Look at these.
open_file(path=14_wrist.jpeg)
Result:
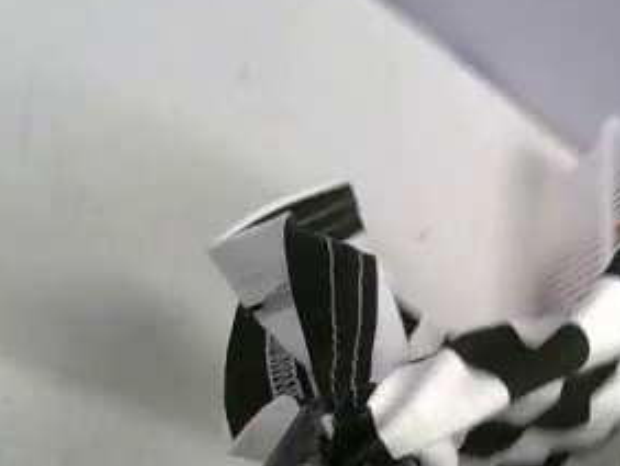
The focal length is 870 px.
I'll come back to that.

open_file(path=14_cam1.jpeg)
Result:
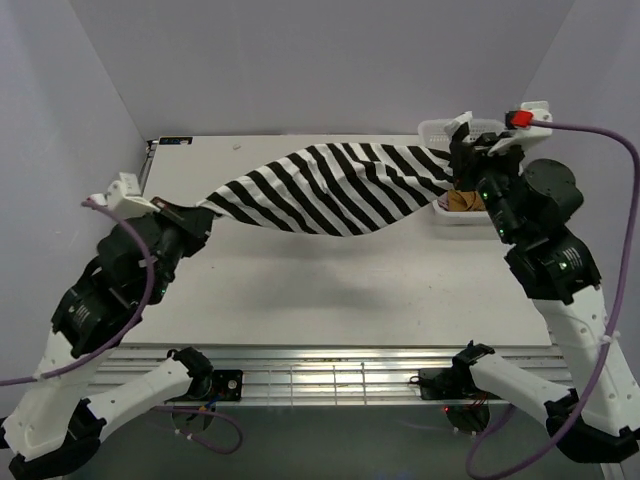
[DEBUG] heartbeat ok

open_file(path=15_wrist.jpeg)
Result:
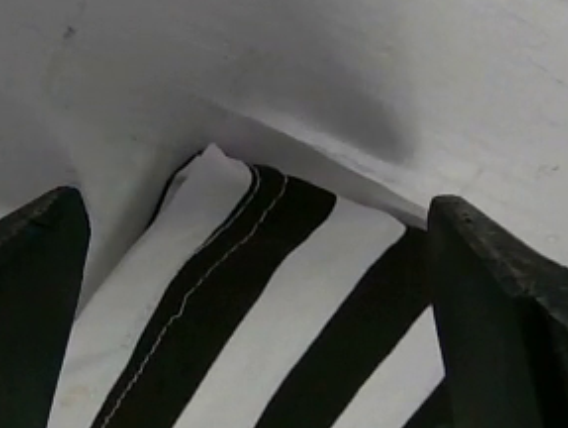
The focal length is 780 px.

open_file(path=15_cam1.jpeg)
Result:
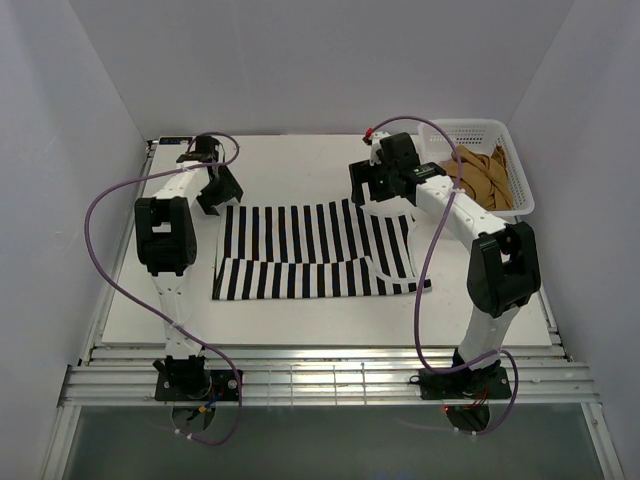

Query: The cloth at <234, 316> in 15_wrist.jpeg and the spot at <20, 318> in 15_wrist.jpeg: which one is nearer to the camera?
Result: The spot at <20, 318> in 15_wrist.jpeg
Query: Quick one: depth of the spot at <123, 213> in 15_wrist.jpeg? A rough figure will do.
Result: 6 inches
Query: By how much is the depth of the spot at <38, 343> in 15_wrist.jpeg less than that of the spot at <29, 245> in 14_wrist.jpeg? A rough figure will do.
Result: 16 inches
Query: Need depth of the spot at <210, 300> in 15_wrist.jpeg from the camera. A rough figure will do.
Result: 7 inches
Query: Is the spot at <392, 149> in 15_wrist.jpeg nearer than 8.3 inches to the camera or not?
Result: Yes
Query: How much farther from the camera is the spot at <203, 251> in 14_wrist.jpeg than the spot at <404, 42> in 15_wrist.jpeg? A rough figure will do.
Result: 18 inches
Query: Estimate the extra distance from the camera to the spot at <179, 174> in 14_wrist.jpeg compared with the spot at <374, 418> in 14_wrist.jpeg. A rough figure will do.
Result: 19 inches
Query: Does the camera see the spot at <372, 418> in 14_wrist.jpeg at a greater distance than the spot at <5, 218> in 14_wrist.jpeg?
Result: No
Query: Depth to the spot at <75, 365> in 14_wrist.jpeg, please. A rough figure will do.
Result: 21 inches
